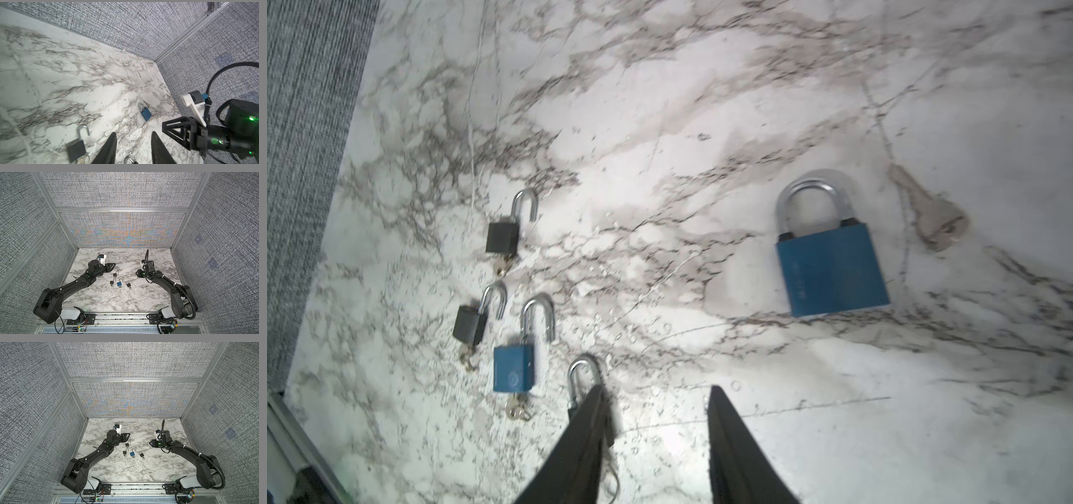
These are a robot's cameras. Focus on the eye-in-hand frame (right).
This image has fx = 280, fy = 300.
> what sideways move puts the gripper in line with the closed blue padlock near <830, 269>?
Measured left/right from the fingertips, the closed blue padlock near <830, 269> sits 8.9 cm right.
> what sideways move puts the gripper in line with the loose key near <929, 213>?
Measured left/right from the fingertips, the loose key near <929, 213> sits 13.8 cm right.
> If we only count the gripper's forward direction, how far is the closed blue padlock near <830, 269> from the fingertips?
Along where the gripper points, the separation between its tips and the closed blue padlock near <830, 269> is 5.9 cm.
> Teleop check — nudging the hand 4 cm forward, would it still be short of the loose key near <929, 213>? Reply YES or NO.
YES.
